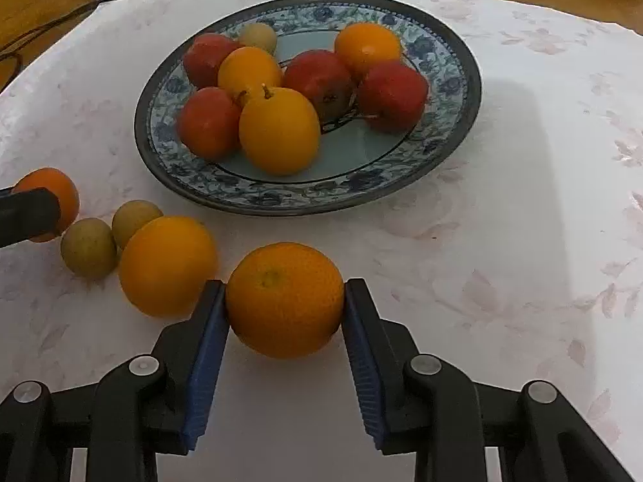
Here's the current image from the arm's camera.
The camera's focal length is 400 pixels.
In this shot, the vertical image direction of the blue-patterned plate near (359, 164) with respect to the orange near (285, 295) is up.
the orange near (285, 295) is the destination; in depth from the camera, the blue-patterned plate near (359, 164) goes closer
